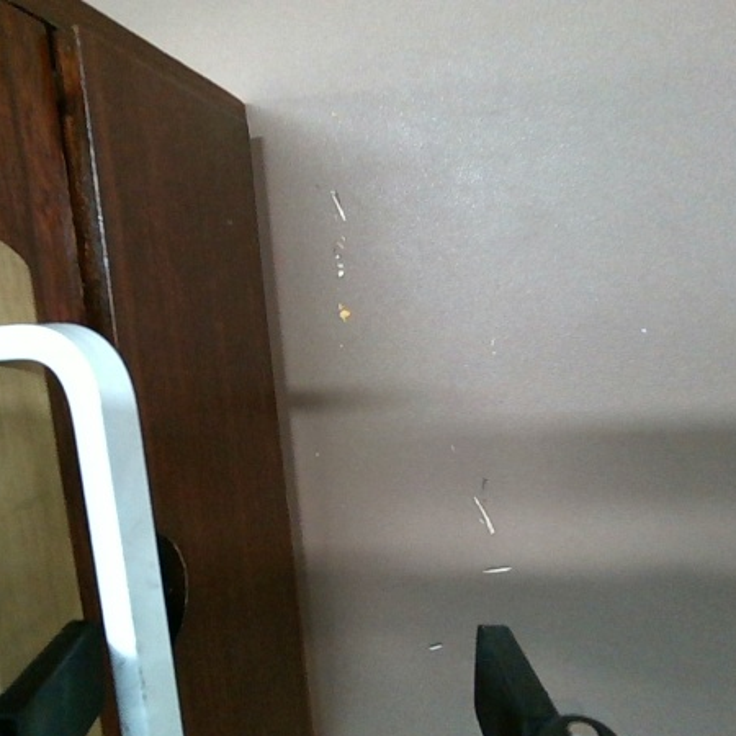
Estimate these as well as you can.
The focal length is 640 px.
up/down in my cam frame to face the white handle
Up.
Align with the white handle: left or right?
Left.
